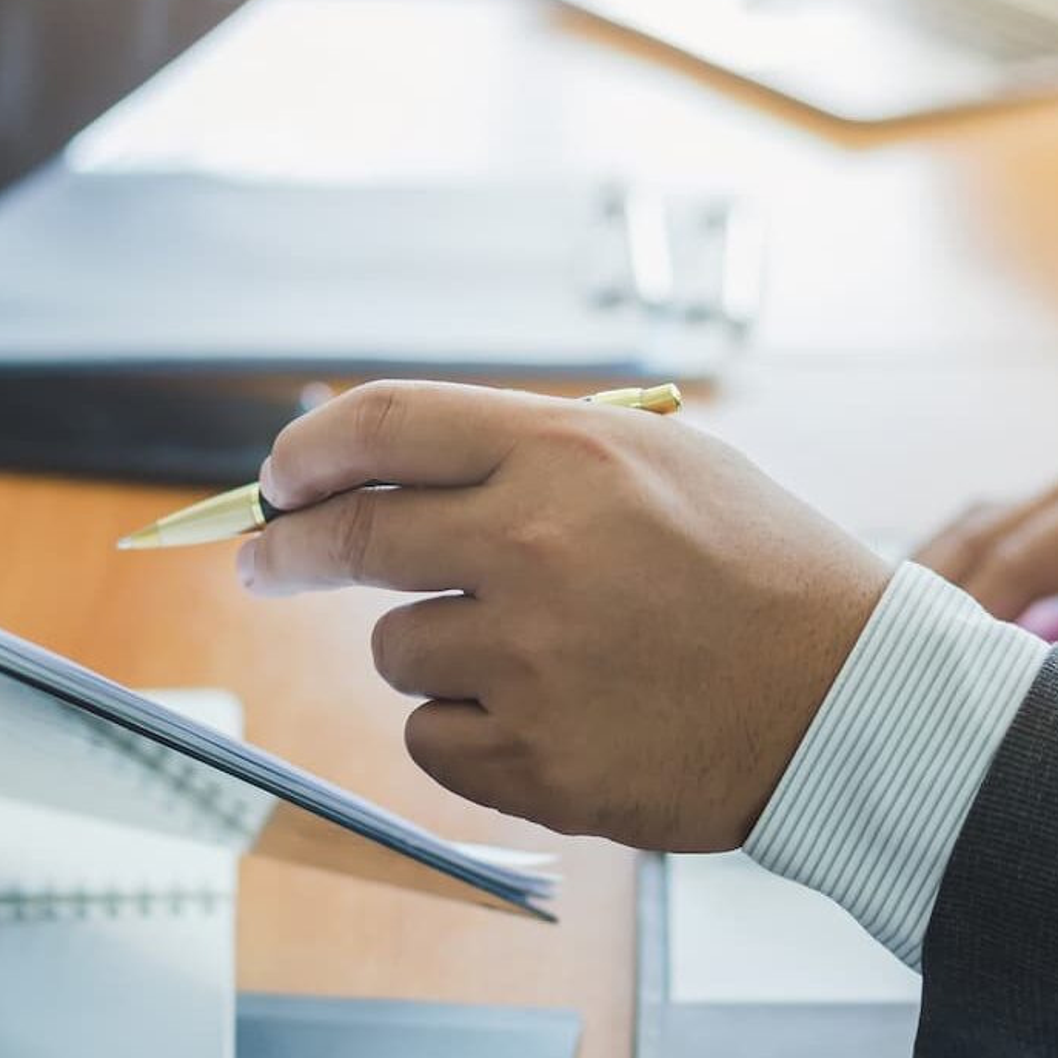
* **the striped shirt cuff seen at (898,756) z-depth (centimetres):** 70.9
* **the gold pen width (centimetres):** 1.0
